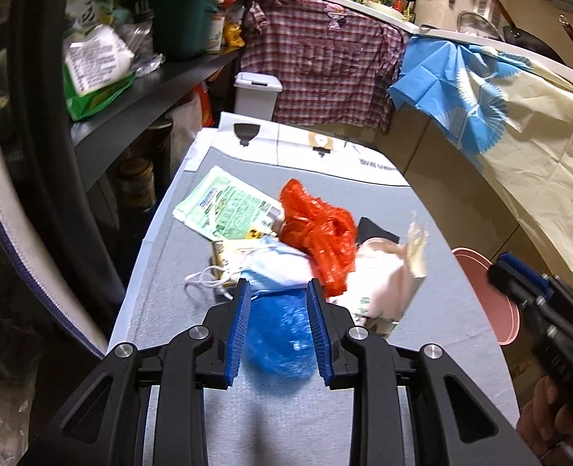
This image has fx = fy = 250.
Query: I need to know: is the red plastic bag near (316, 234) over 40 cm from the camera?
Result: No
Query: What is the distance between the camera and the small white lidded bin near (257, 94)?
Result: 90.8 cm
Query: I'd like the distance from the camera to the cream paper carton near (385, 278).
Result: 25.3 cm
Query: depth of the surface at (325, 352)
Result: 7.5 cm
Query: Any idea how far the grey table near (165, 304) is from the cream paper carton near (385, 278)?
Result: 22.4 cm
